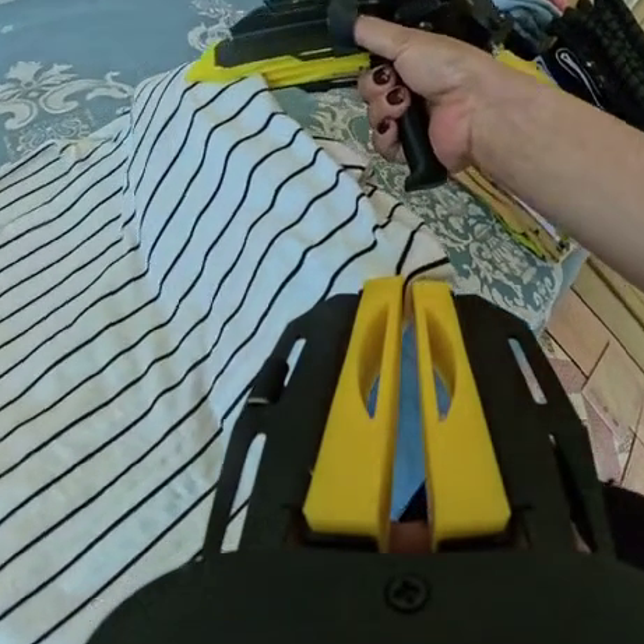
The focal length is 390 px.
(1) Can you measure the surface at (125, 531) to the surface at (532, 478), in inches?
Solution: 11.0 inches.
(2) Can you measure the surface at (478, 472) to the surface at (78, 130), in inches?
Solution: 21.6 inches.
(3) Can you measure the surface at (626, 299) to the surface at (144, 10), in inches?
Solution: 72.3 inches.
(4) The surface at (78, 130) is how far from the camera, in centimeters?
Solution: 41.0 centimeters.
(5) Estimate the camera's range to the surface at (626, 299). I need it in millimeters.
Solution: 1283 millimeters.
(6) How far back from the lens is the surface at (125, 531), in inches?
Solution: 9.5 inches.
